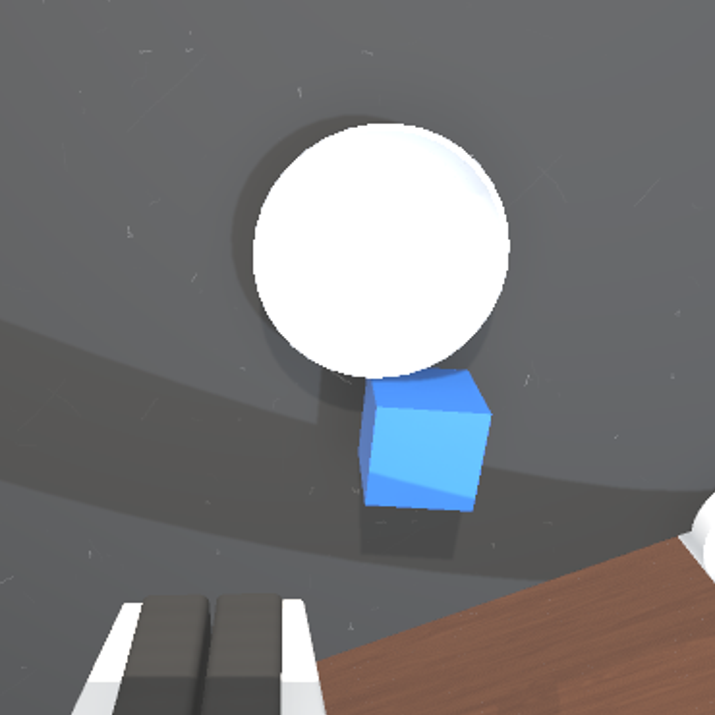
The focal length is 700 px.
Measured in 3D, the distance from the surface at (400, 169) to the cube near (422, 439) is 14.2 centimeters.
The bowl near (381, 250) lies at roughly 38.9 centimeters from the camera.
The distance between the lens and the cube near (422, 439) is 37.0 centimeters.
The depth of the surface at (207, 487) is 44.2 centimeters.
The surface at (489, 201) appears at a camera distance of 36.2 centimeters.
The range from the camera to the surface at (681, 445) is 45.1 centimeters.
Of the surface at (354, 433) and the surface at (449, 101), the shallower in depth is the surface at (449, 101).
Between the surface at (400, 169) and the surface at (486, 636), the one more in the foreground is the surface at (400, 169).
